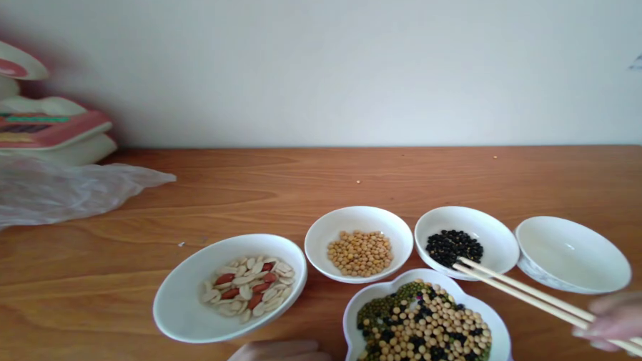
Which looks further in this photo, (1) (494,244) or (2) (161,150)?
(2) (161,150)

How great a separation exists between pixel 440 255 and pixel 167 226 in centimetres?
37.2

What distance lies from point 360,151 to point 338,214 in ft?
0.956

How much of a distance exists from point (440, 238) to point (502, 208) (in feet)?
0.492

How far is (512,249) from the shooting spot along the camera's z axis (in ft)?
0.632

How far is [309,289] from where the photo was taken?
9.96 inches

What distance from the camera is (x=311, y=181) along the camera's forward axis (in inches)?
16.74

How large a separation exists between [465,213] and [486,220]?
0.028m

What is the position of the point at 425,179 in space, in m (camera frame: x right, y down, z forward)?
(0.194, -0.004, 0.386)

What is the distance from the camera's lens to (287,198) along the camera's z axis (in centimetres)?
38.8

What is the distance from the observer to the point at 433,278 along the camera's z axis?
21.4 centimetres

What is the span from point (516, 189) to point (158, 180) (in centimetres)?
59.9

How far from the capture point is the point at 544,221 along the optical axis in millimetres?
219

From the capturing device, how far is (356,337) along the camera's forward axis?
0.187 metres

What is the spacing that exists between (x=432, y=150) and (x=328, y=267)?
416 mm

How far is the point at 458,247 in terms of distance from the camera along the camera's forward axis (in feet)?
0.804

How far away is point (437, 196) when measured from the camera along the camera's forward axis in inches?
13.62

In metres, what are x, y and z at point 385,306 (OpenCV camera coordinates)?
(0.064, 0.174, 0.209)

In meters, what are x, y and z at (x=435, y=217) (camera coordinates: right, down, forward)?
(0.146, 0.063, 0.257)
